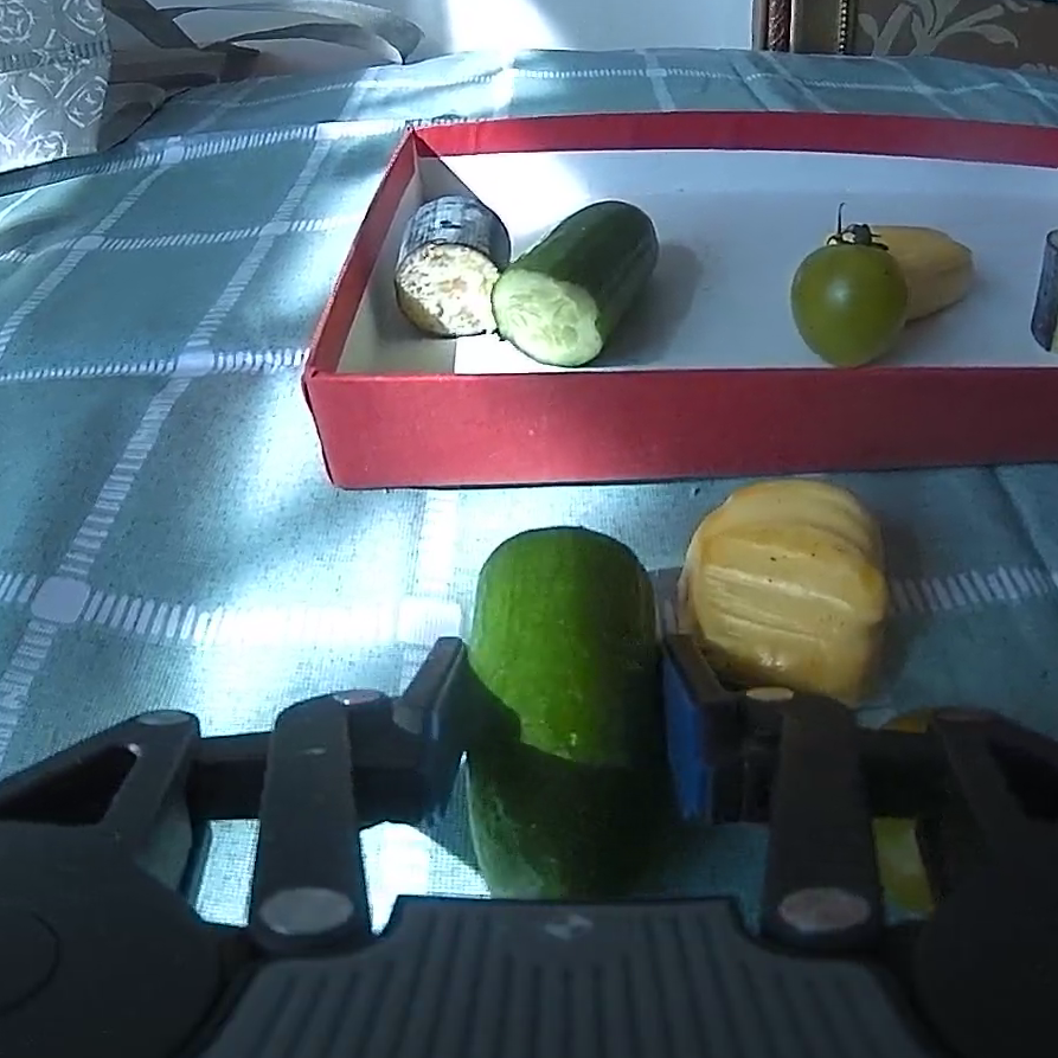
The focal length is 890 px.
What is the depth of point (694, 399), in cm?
19.8
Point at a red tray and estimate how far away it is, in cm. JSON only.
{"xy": [710, 383], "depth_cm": 19.5}
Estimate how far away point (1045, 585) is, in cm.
18.3
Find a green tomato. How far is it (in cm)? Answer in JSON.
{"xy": [847, 292], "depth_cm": 23.1}
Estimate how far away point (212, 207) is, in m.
0.37
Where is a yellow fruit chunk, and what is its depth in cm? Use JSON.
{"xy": [782, 581], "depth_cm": 16.2}
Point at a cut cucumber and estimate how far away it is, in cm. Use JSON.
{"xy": [558, 302], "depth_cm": 23.4}
